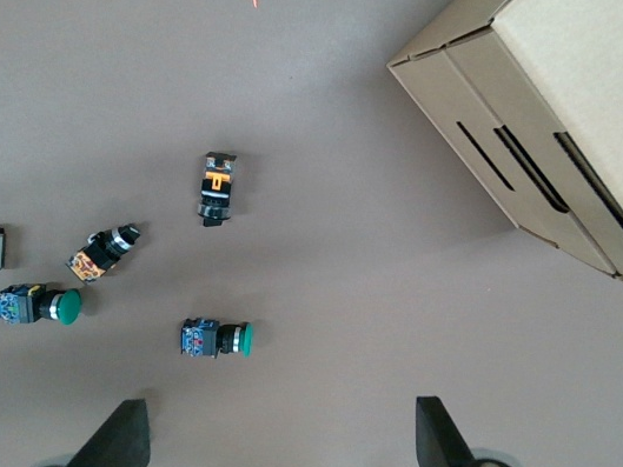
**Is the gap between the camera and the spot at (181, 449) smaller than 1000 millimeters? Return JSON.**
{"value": true}

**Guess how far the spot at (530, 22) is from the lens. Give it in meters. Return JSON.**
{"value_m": 0.230}

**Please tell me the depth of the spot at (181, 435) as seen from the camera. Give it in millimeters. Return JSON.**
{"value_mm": 574}

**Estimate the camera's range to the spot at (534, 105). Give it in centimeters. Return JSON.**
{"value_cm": 26.0}

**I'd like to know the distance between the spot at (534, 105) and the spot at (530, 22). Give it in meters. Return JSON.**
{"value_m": 0.048}

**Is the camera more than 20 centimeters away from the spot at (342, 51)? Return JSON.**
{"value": true}

